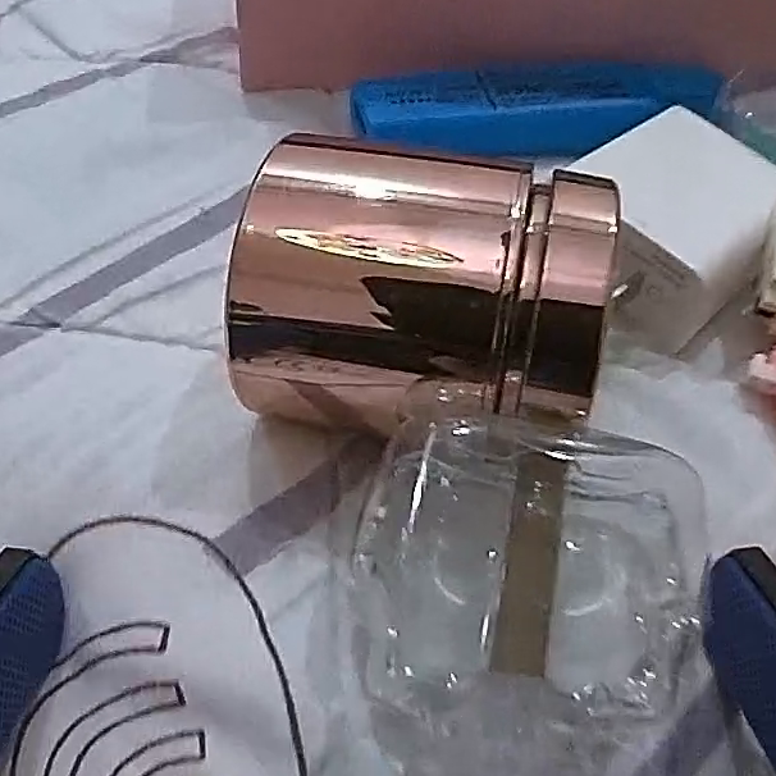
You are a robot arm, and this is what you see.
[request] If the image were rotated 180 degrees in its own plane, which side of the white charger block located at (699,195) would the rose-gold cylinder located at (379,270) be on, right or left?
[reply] right
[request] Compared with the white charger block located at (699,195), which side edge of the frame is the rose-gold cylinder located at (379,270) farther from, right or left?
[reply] right
